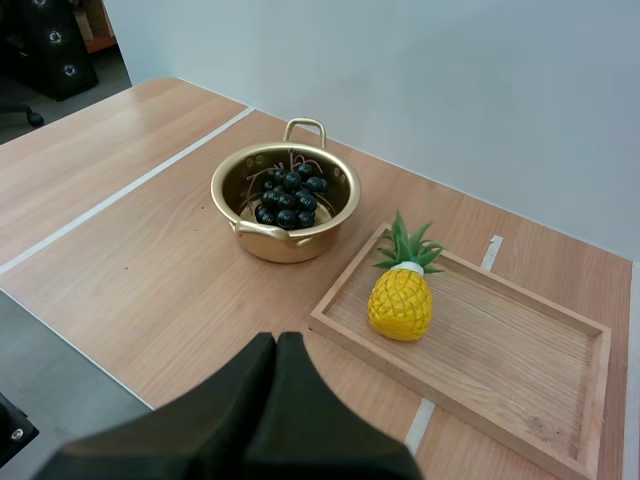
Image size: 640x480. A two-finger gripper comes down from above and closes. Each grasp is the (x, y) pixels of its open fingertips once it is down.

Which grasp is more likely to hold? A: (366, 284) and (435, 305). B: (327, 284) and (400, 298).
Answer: A

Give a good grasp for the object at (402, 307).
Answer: [[368, 272], [434, 288]]

